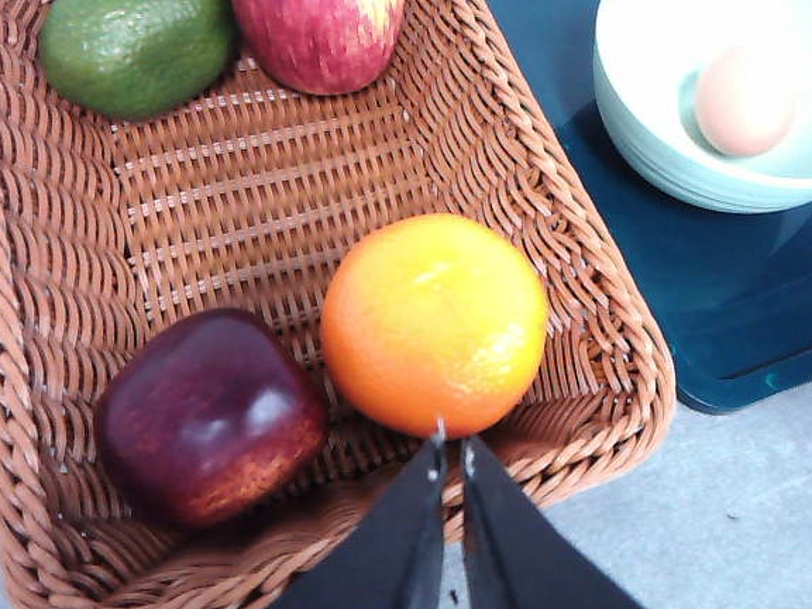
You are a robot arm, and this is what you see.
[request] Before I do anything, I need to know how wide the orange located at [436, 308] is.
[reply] 0.072 m.
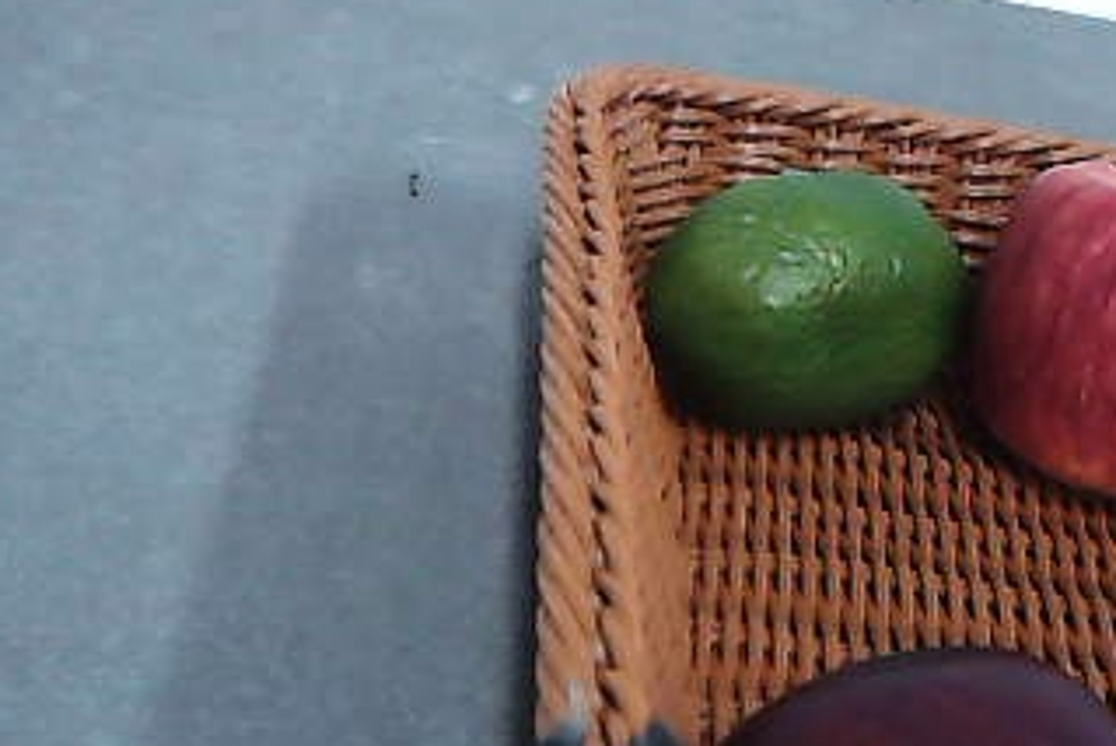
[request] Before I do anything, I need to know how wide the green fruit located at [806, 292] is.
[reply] 0.072 m.
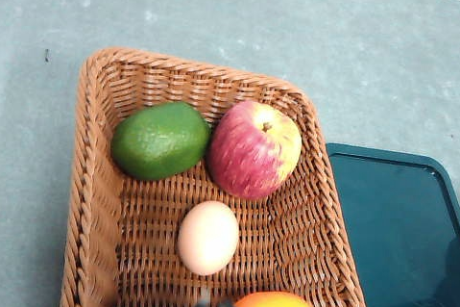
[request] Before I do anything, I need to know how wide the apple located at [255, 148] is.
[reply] 0.068 m.
